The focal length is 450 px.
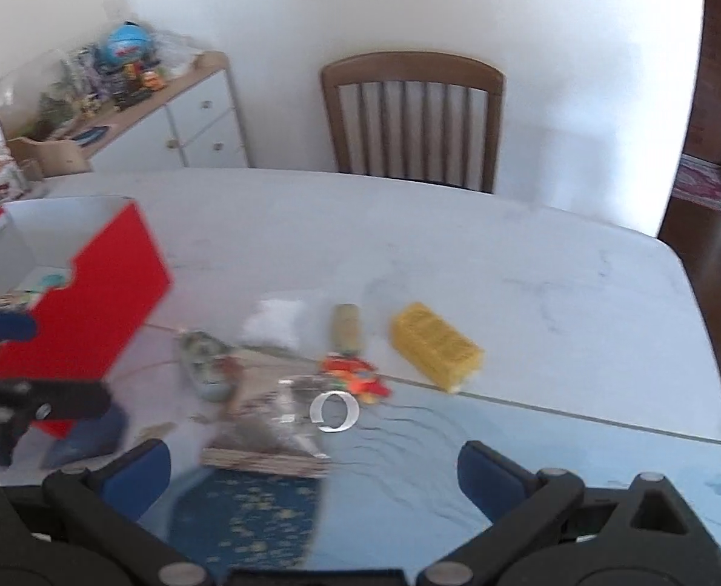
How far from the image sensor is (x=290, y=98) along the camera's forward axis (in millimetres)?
1224

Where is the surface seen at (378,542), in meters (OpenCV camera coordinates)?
(0.014, 0.155, 0.251)

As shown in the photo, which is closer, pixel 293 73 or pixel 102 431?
pixel 102 431

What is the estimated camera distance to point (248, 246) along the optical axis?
0.488m

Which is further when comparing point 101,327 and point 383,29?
point 383,29

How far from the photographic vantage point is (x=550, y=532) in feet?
0.224

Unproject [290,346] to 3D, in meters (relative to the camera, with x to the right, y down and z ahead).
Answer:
(-0.056, 0.043, 0.361)

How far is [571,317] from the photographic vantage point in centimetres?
37.9

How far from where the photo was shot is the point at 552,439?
295mm

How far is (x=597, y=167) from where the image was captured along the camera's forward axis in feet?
3.606

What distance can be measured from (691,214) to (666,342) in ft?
6.974

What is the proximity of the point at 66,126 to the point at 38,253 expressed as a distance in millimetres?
603

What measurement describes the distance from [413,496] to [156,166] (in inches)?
38.52

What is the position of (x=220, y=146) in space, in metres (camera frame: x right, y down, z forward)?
(-0.397, -0.435, 1.224)

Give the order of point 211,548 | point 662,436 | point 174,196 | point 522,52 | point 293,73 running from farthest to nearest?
point 293,73 → point 522,52 → point 174,196 → point 662,436 → point 211,548

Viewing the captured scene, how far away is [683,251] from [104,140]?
84.54 inches

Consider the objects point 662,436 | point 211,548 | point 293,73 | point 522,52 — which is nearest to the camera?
point 211,548

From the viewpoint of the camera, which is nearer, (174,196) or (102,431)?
(102,431)

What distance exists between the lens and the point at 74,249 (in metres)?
0.465

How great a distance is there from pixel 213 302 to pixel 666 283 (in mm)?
473

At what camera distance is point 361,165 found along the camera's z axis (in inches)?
48.36

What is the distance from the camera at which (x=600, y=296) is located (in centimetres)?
39.5

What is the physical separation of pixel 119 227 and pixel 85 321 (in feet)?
0.298
